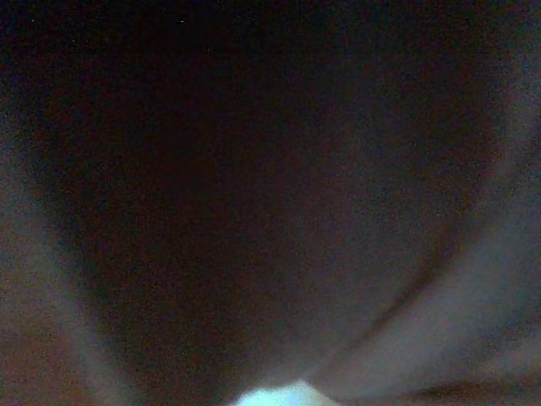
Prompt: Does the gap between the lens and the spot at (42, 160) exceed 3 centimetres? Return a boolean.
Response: True

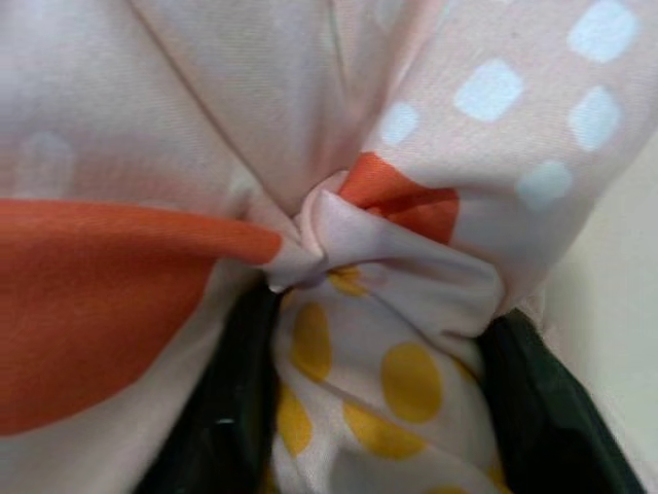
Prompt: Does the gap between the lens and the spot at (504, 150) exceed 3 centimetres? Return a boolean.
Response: True

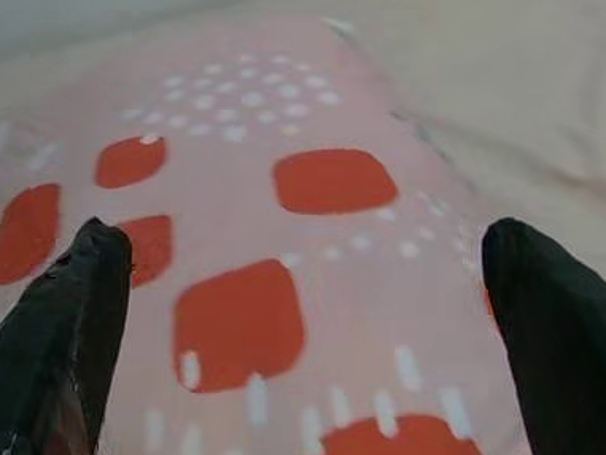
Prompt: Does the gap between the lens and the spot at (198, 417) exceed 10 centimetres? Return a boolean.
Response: True

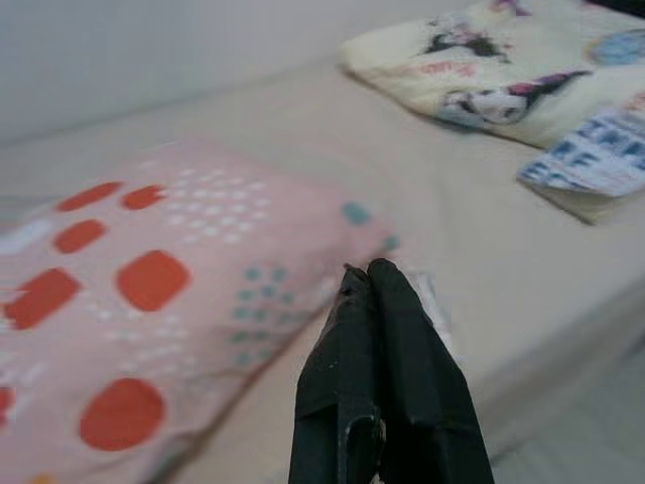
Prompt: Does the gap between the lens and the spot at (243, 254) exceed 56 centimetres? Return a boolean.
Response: False

